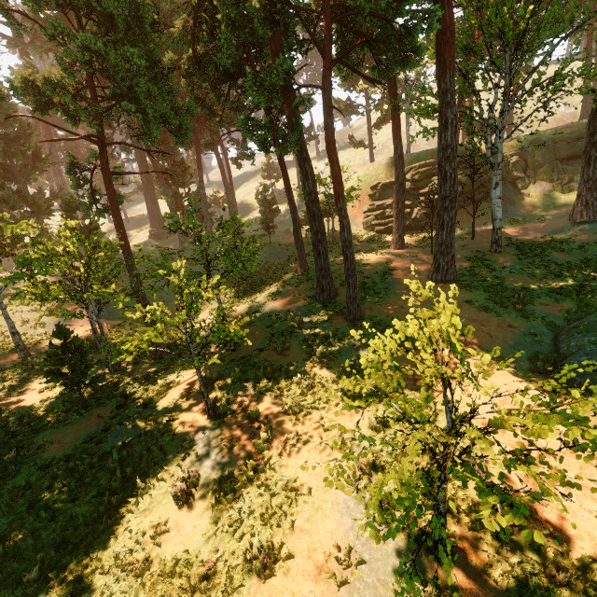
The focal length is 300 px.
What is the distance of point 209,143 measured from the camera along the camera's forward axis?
32.4 m

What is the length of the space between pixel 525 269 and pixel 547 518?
49.7ft

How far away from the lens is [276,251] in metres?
30.8

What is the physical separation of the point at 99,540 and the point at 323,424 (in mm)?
6277

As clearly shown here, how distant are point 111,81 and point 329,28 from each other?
30.0ft

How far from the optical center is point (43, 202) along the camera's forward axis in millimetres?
29000

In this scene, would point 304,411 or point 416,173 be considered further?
point 416,173

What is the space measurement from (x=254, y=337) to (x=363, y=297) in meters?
6.65

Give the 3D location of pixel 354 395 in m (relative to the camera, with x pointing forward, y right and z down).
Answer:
(10.45, 1.94, 3.41)

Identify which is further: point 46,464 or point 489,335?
point 489,335

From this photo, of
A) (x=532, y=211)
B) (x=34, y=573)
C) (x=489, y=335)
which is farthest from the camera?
(x=532, y=211)

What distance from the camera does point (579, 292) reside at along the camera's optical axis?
48.1 ft

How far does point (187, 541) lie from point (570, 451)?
9.96 metres

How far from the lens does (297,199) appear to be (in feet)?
183

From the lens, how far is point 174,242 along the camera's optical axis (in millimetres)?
42719

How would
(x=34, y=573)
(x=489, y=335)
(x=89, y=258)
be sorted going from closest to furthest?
(x=34, y=573) < (x=489, y=335) < (x=89, y=258)

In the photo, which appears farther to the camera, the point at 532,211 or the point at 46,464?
the point at 532,211

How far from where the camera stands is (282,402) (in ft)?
35.3

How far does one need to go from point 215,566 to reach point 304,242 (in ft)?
102

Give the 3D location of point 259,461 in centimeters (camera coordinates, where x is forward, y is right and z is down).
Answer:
(830, -108, 452)

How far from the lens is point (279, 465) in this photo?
327 inches

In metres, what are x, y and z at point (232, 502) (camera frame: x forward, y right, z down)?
(7.46, -1.64, 5.09)

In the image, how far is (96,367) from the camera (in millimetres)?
16906
